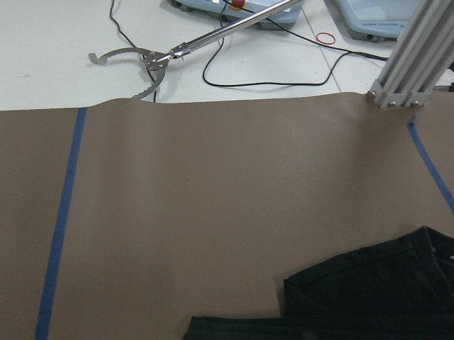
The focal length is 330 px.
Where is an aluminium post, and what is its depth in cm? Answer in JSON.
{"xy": [418, 57], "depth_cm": 36.3}
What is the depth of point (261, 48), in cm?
66.8
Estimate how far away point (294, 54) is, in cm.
66.5
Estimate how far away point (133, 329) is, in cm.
26.3
